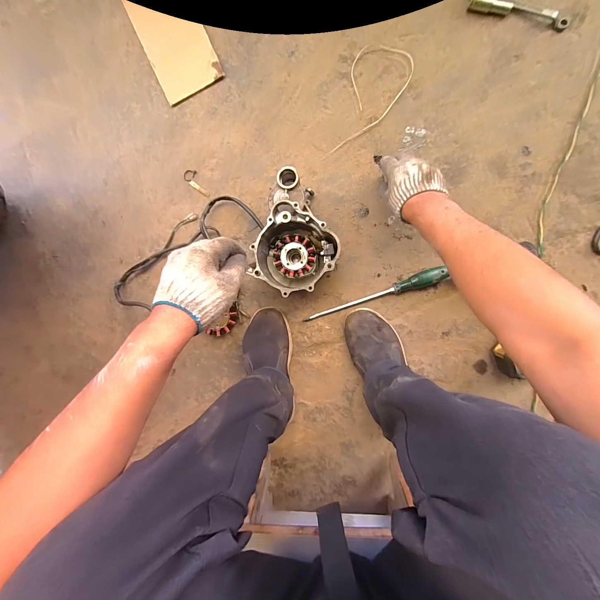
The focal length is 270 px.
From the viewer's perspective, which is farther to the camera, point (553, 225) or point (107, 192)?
point (107, 192)

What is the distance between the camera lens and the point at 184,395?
0.64m

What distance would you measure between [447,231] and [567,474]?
1.008 ft

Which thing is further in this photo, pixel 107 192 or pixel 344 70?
pixel 107 192

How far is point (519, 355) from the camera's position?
28.1cm

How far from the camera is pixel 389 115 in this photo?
22.23 inches

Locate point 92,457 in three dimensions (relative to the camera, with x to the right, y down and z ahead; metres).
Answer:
(-0.173, 0.132, 0.227)

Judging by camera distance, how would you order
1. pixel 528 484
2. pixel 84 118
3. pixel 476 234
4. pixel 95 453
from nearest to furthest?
pixel 528 484 → pixel 95 453 → pixel 476 234 → pixel 84 118

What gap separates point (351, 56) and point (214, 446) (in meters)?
0.74

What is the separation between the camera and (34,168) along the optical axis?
63.5cm

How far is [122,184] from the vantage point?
2.022ft

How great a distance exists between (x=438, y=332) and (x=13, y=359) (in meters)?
1.01

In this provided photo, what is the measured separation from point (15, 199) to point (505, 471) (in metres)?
0.97

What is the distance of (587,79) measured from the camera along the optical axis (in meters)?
0.53

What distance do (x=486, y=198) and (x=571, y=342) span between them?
0.43 m

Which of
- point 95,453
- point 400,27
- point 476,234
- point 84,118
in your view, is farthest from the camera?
point 84,118

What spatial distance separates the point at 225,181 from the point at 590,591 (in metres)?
0.68

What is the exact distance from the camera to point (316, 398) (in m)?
0.62

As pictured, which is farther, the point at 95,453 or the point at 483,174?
the point at 483,174

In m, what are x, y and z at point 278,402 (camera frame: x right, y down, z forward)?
(-0.038, 0.181, 0.480)

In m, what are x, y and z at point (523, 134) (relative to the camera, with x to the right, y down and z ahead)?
(0.453, -0.336, 0.551)

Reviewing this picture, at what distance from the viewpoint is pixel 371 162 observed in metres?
0.57

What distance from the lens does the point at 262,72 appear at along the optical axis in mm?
577
